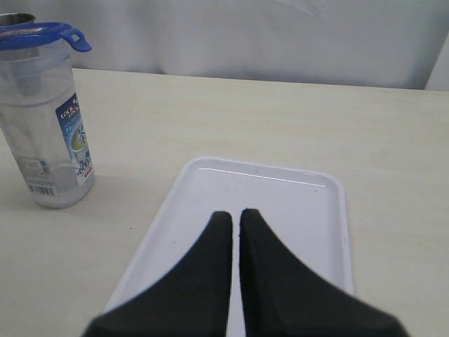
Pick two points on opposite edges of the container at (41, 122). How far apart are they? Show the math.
True span ≈ 19.5 cm
Opposite edges: (43, 23), (48, 206)
Span in pixels = √((48 − 43)² + (206 − 23)²) = 183 px
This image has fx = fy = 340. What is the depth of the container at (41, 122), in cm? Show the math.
Depth = focal length × true span ÷ span in pixels = 340 × 19.5 ÷ 183 = 36.2 cm
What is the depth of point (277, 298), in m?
0.063
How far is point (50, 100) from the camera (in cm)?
32.7
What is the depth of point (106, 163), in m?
0.477
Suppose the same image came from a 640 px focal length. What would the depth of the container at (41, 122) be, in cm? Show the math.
Depth = focal length × true span ÷ span in pixels = 640 × 19.5 ÷ 183 = 68.2 cm
